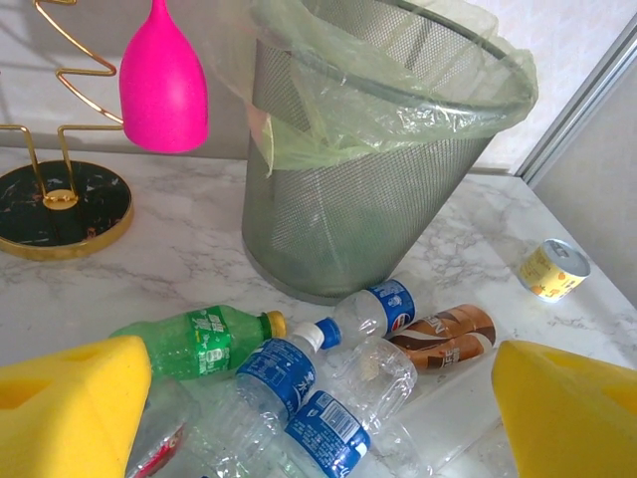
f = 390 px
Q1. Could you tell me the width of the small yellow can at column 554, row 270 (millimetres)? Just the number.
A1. 93

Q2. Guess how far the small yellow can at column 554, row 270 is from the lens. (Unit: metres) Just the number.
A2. 0.553

